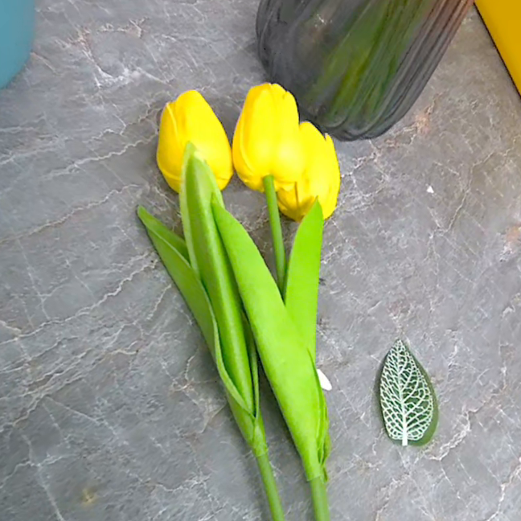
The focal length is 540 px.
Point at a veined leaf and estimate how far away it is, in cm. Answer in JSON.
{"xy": [408, 395], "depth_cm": 28.1}
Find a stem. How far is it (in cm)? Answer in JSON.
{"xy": [273, 211], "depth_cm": 24.0}
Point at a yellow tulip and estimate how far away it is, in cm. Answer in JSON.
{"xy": [187, 123], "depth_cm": 23.4}
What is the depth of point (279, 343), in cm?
21.8
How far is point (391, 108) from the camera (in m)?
0.311
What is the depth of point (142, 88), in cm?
26.6
